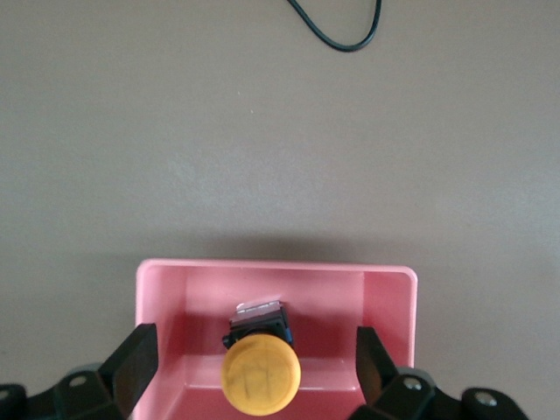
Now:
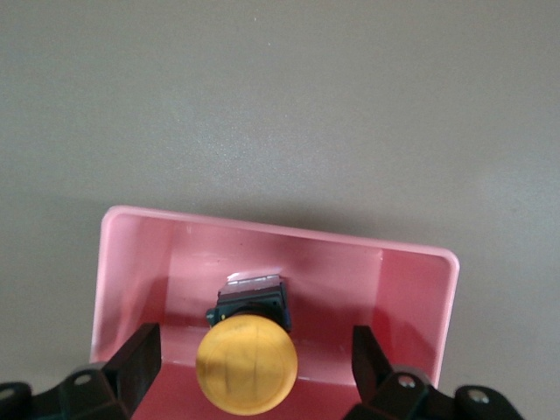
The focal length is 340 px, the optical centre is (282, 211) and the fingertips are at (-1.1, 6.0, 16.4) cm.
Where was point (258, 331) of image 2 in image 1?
[267, 346]
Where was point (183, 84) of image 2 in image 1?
[184, 150]
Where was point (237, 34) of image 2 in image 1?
[225, 106]
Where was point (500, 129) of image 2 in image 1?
[447, 160]
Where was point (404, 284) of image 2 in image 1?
[381, 298]
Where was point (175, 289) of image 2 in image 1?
[194, 322]
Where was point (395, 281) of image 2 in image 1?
[373, 296]
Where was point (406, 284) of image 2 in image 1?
[382, 298]
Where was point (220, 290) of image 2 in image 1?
[231, 318]
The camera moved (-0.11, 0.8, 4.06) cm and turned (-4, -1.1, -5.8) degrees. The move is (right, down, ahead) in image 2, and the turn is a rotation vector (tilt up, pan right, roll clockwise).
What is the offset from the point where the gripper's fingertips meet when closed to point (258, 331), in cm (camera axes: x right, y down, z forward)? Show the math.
Same point in image 1: (267, 346)
Lens distortion: small, but the parallax is too slight for a reliable depth
Depth by eye ≈ 12.7 cm
Right of the camera = (x − centre x) × depth ÷ focal length = (258 − 282) × 12.7 ÷ 340 = -0.9 cm
Down from the camera = (y − centre y) × depth ÷ focal length = (331 − 211) × 12.7 ÷ 340 = 4.5 cm
From the fingertips = (right, down, depth) − fingertips = (-0.9, 4.5, 12.7) − (-1.1, 6.0, 16.4) = (0.2, -1.5, -3.7) cm
Would the fingertips close on that exact spot? no
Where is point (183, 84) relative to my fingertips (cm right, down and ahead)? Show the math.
Same point in image 1: (184, 150)
Lens distortion: small
With the camera's turn undone = (184, 150) rotated by (4, 1.1, 5.8) degrees = (197, 116)
Parallax in y = 116 − 84 = 32 px
Pixels from centre = 116 − 211 = -95 px
Depth = (focal length × move down − pixels from centre × move ahead) ÷ parallax = (340 × 0.8 − (-95) × 4.06) ÷ 32 = (272 − (-385.7)) ÷ 32 = 657.7 ÷ 32 = 20.6 cm
Right of the camera = (x − centre x) × depth ÷ focal length = (183 − 282) × 20.6 ÷ 340 = -6.0 cm
Down from the camera = (y − centre y) × depth ÷ focal length = (84 − 211) × 20.6 ÷ 340 = -7.7 cm
From the fingertips = (right, down, depth) − fingertips = (-6.0, -7.7, 20.6) − (-1.1, 6.0, 16.4) = (-4.9, -13.7, 4.2) cm
Would the fingertips close on that exact spot? no
